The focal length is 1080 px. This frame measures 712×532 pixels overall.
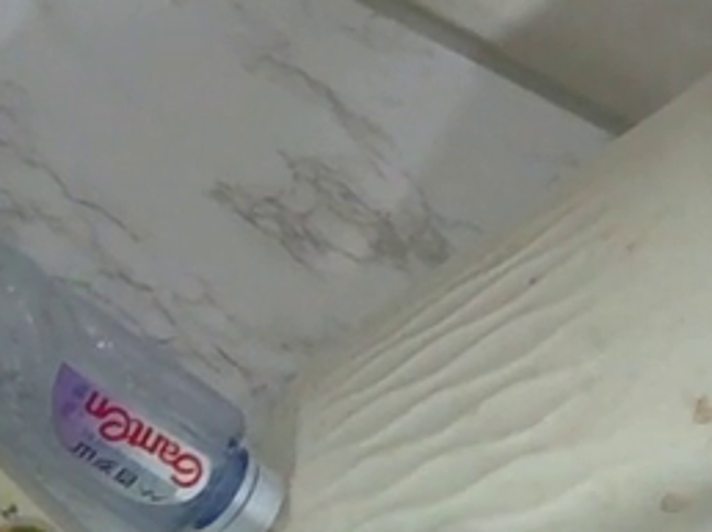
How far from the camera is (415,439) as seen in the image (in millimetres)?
353

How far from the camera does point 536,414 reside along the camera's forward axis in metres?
0.31

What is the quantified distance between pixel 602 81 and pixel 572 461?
0.50m

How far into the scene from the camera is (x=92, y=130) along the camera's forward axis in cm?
45.9

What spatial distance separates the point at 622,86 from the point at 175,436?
0.49 metres

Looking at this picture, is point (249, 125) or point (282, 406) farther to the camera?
point (249, 125)

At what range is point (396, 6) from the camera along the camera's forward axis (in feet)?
2.14

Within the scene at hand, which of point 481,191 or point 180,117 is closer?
point 180,117

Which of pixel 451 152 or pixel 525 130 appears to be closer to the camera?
pixel 451 152

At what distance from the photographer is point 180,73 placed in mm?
506

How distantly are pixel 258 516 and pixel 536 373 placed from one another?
0.415ft

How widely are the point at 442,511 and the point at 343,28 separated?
33.6 cm

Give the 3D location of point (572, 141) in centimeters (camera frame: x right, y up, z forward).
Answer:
(13.6, 8.0, 70.1)

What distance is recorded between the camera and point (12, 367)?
34.2 centimetres

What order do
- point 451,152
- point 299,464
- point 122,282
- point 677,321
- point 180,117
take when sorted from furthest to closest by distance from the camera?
point 451,152 > point 180,117 > point 122,282 > point 299,464 > point 677,321

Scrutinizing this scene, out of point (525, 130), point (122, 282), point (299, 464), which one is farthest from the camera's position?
point (525, 130)

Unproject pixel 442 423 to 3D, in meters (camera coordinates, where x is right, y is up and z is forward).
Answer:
(0.026, -0.048, 0.344)

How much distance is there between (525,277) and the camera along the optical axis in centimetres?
33.6

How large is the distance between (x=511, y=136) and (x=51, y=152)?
0.31 meters

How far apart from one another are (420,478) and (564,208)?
96 millimetres

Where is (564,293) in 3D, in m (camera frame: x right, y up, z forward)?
(0.058, -0.007, 0.315)

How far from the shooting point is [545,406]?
0.31m

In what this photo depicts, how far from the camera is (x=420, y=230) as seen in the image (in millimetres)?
570
